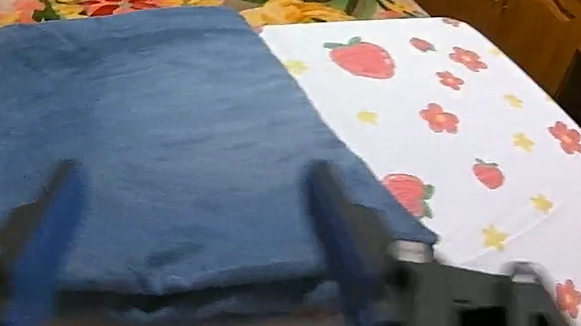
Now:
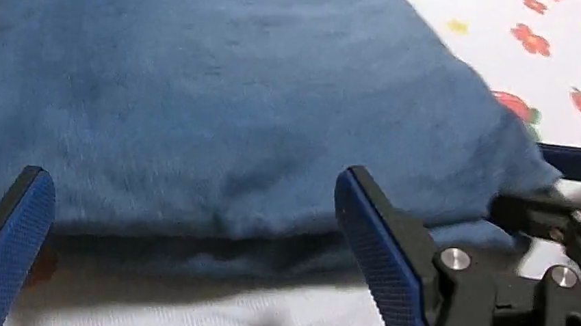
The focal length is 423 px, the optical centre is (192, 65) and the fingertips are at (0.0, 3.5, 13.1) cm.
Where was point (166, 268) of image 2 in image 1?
[112, 319]
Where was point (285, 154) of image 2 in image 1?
[195, 239]
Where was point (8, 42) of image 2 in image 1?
out of view
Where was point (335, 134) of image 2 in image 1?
[234, 227]
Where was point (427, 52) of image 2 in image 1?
[321, 154]
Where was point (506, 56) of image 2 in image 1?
[410, 139]
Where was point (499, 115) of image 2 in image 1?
[381, 201]
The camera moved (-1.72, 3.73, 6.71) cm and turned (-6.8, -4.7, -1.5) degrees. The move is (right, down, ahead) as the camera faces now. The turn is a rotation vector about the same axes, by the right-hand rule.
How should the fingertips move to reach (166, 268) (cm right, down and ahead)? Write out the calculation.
In image 1: (112, 319)
Lens distortion: too large to triangulate
Estimated depth ≈ 14.0 cm
Right of the camera ≈ -0.9 cm
Down from the camera ≈ 7.3 cm
From the fingertips = (right, down, depth) − fingertips = (-0.9, 7.3, 14.0) − (0.0, 3.5, 13.1) = (-0.9, 3.8, 0.9) cm
Between the fingers? no
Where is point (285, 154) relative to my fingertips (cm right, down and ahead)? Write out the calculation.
In image 1: (195, 239)
Lens distortion: small
With the camera's turn undone = (195, 239) rotated by (6.8, 4.7, 1.5) degrees = (225, 184)
Disparity in x = 225 − 285 = -60 px
Pixels from centre = 225 − 192 = 33 px
Depth = (focal length × move right − pixels from centre × move ahead) / disparity = (423 × (-1.72) − 33 × 6.71) / (-60) = (-727.56 − 221.43) / (-60) = -948.99 / (-60) = 15.8 cm
Right of the camera ≈ 3.6 cm
Down from the camera ≈ 3.5 cm
From the fingertips = (right, down, depth) − fingertips = (3.6, 3.5, 15.8) − (0.0, 3.5, 13.1) = (3.6, 0.0, 2.7) cm
Between the fingers? no
